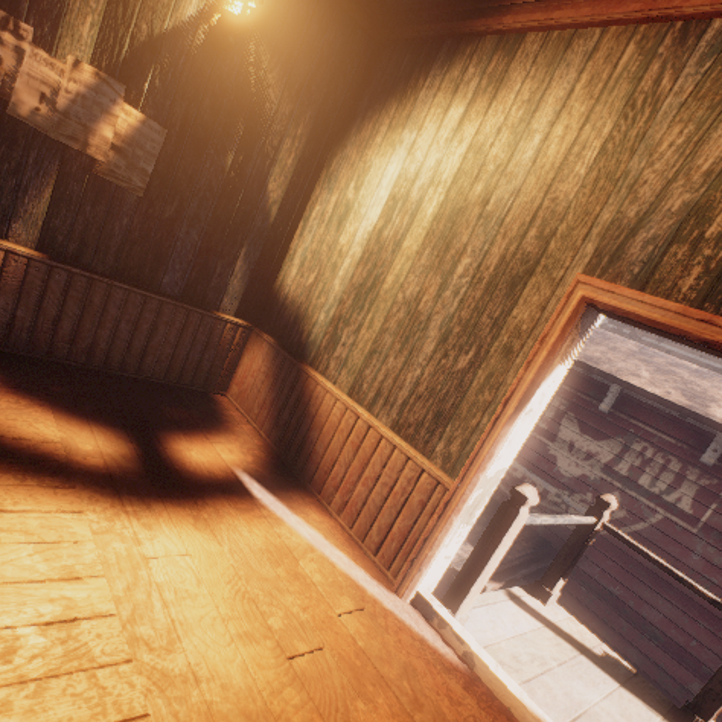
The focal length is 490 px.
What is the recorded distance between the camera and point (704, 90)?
279 cm

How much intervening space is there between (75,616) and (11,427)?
1601 millimetres

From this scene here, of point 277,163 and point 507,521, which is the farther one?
point 277,163

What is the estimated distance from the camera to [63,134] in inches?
144

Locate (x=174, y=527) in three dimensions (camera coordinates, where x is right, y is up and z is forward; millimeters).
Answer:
(-1118, -1003, 2769)

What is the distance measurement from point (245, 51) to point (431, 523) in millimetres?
4017

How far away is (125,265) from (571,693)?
485 cm

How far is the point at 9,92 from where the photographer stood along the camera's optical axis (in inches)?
134

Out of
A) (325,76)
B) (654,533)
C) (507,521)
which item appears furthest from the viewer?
(654,533)

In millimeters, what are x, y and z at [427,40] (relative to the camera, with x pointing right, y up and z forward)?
(536, 2645, 4411)

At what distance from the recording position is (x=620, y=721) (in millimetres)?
3242

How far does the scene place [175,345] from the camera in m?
4.78

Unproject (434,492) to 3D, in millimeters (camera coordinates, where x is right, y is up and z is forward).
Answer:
(491, -903, 3239)

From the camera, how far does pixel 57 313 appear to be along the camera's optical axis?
4.03 metres

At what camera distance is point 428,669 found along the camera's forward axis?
2627 mm

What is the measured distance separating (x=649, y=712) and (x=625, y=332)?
14.9 m

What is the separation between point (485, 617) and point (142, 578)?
269 centimetres

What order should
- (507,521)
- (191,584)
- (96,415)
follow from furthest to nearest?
1. (96,415)
2. (507,521)
3. (191,584)

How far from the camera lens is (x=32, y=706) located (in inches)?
59.4

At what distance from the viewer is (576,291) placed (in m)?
2.89

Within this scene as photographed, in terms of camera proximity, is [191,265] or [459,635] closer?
[459,635]

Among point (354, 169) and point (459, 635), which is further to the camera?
point (354, 169)

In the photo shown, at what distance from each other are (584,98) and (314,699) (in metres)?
3.72
